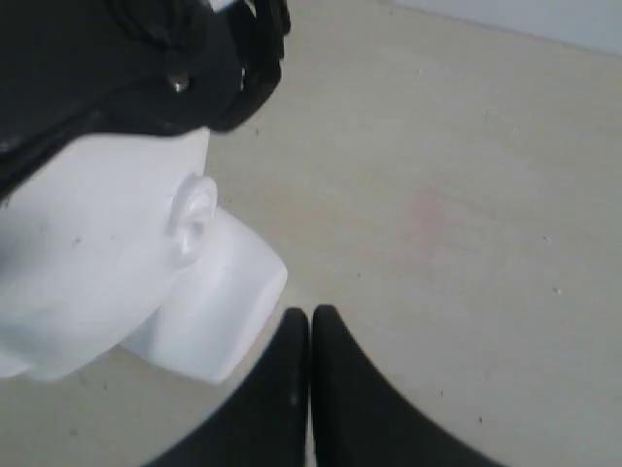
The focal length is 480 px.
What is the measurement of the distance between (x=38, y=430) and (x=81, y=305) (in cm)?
30.7

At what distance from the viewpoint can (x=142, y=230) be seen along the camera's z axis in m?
0.216

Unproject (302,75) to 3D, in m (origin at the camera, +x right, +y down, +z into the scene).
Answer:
(-0.008, -0.170, 0.593)

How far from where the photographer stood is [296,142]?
55.0 centimetres

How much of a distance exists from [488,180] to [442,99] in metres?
0.115

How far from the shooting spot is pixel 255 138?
0.556 metres

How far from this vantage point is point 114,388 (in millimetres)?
444

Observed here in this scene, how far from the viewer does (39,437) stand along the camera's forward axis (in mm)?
430

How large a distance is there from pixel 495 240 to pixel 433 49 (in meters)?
0.259

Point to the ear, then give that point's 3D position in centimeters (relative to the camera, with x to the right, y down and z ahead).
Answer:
[192, 212], at (-5.8, 0.0, 23.9)

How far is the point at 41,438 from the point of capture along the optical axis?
1.410 ft

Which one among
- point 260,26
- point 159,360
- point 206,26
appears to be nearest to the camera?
point 206,26

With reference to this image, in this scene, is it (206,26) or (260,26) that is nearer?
(206,26)

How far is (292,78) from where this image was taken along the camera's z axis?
0.592 metres

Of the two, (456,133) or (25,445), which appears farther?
(456,133)

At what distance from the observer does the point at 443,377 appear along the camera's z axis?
1.393 ft

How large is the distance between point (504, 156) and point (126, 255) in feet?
1.408

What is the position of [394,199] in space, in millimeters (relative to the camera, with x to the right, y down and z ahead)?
(89, -14, 507)
